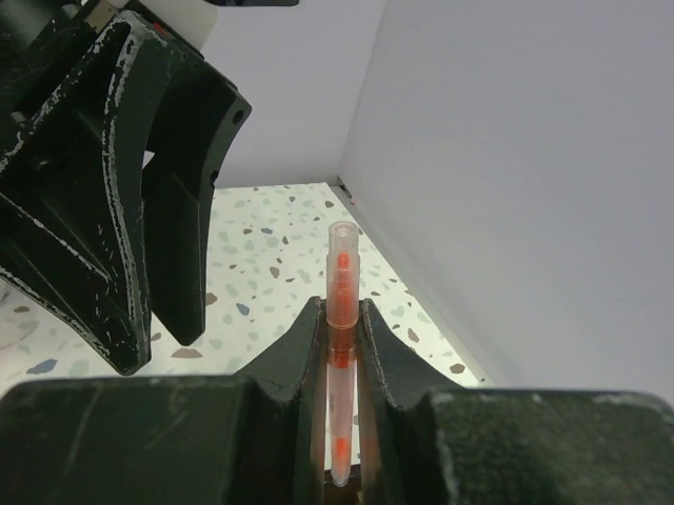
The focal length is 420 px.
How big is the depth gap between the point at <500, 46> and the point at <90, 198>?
Around 0.273m.
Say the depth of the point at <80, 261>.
Around 0.151m.
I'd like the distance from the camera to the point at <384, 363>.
Around 0.088m.
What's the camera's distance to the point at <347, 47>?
Around 0.597m.
